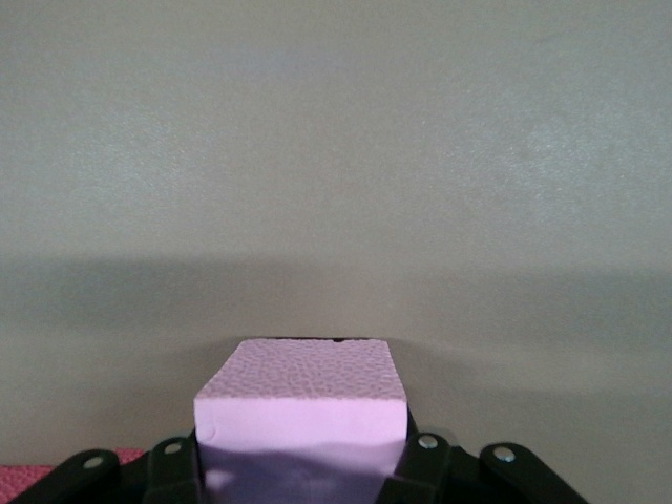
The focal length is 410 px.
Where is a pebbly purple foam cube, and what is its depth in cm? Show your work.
Position in the image: (301, 419)
Edges: (195, 421), (406, 421)
Span in the image = 406 − 195 = 211 px
True span ≈ 6.0 cm
Depth = focal length × true span / span in the image = 410 × 6.0 / 211 = 11.7 cm
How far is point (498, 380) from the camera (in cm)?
18.0
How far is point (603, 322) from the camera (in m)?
0.176
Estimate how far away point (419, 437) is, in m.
0.115
